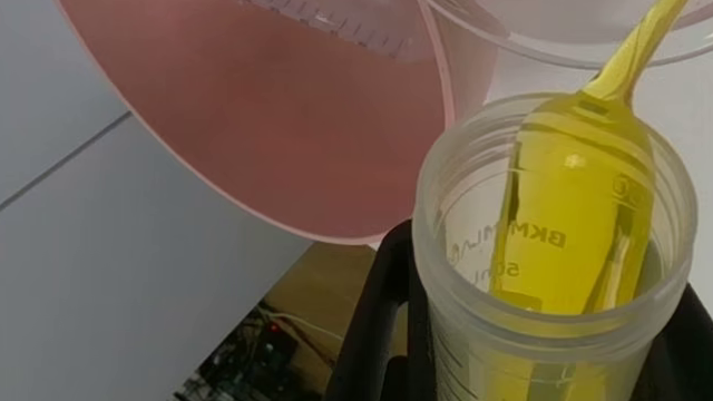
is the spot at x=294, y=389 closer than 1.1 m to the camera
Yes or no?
No

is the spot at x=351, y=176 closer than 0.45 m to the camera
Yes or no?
Yes

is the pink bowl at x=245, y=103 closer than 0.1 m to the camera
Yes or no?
No

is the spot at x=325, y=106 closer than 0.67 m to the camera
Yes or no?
Yes

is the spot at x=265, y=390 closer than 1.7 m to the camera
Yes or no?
No

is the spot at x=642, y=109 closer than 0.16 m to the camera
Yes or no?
No

